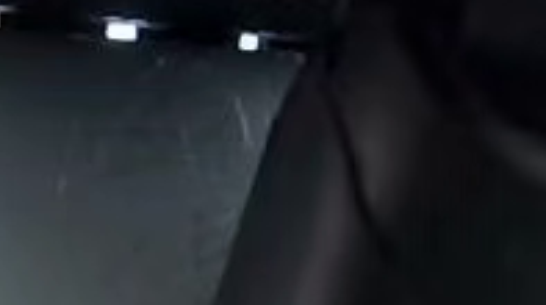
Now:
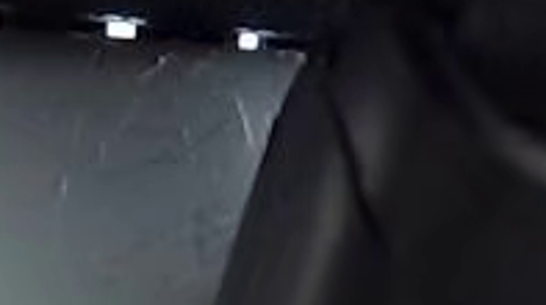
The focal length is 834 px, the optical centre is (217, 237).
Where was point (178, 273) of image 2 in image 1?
moved
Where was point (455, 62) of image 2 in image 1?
on the gripper
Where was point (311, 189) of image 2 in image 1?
on the gripper
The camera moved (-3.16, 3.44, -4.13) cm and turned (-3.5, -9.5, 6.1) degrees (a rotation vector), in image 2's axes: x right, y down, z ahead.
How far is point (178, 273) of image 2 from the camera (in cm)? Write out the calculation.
In image 1: it moved, so can't triangulate
Estimated depth ≈ 8.1 cm
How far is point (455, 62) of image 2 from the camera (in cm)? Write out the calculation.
In image 1: it moves with the camera, so can't triangulate
Estimated depth ≈ 4.9 cm
